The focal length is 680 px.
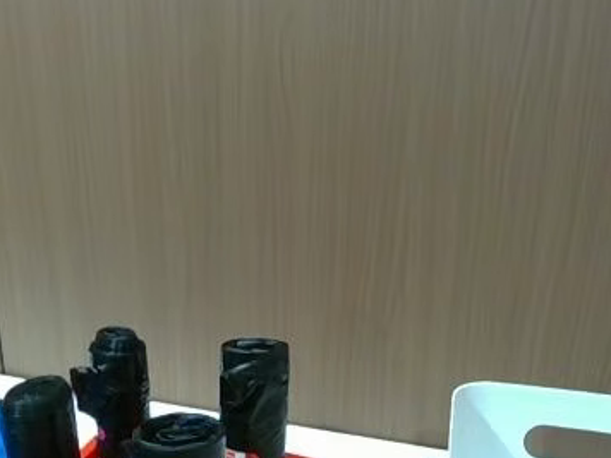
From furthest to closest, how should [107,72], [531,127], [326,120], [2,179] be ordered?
[2,179] > [107,72] > [326,120] > [531,127]

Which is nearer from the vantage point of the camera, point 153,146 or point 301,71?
point 301,71

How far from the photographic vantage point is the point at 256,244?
2.029ft

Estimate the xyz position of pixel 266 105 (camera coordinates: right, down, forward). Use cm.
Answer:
(-3.4, -10.5, 58.7)

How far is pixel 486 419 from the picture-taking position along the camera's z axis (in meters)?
0.50

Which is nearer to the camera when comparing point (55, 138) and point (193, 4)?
point (193, 4)

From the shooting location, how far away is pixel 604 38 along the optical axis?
1.691ft

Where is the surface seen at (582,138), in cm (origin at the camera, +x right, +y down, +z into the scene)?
(21.1, -6.9, 53.3)

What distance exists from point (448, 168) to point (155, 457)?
34.8cm

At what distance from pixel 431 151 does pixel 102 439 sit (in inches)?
13.36

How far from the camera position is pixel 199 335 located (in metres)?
0.65

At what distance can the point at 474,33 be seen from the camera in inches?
21.09

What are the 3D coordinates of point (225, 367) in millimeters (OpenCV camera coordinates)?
(-52, 90, 432)

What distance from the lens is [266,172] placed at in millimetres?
601

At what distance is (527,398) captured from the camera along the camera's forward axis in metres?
0.49

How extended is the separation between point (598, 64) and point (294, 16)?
23.6 centimetres

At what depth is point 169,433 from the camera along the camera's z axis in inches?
13.15

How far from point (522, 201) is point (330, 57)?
19.4 centimetres

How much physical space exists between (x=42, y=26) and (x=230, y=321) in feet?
1.06

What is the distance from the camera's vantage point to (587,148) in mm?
534

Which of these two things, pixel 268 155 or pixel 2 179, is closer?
pixel 268 155

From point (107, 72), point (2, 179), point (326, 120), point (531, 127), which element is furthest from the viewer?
point (2, 179)

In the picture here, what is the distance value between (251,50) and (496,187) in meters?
0.23
